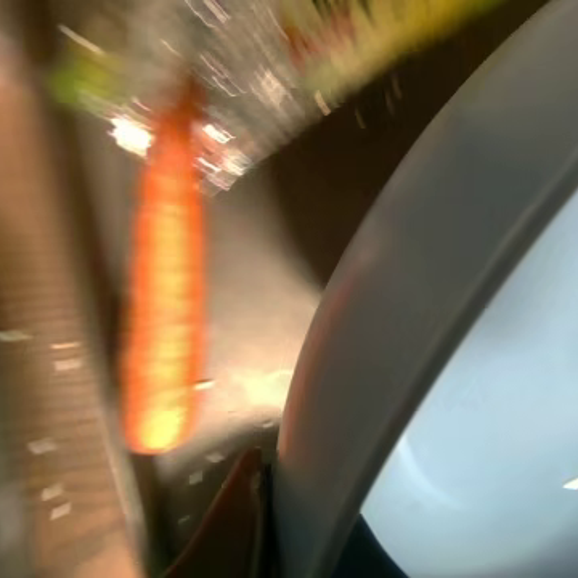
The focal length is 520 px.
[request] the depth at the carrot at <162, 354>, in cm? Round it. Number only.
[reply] 18
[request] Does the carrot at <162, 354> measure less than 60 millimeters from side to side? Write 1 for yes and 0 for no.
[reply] 1
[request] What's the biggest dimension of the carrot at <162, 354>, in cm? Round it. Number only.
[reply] 12
